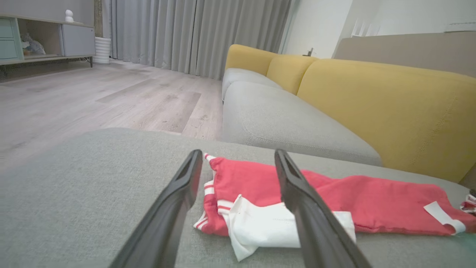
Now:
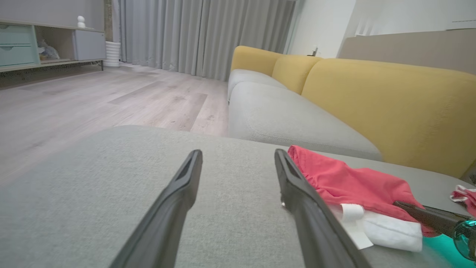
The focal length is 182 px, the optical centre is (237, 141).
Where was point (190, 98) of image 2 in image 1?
[183, 97]
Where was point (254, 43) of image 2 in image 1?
[248, 42]
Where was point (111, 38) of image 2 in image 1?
[101, 34]
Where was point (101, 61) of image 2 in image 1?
[90, 57]
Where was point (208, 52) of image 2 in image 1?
[202, 50]
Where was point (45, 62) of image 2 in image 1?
[29, 58]
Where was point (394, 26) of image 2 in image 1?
[389, 27]
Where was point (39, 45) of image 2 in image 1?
[23, 39]
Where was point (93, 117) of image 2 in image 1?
[80, 116]
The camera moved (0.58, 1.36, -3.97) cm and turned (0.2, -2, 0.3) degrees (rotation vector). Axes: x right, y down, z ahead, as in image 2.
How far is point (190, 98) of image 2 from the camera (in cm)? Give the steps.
Match in image 1: (183, 97)
Lens distortion: small
With the camera's turn undone = (183, 97) rotated by (-0.2, 2, -0.3) degrees = (190, 98)
Shift in x = 190 − 190 = 0 px, too small to triangulate
Depth by eye ≈ 201.6 cm
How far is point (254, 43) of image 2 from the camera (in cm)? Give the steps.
Match in image 1: (248, 42)
Lens distortion: small
With the camera's turn undone = (248, 42) rotated by (-0.2, 2, -0.3) degrees = (254, 42)
Shift in y = 42 − 43 = -1 px, too small to triangulate
Depth by eye ≈ 332.0 cm
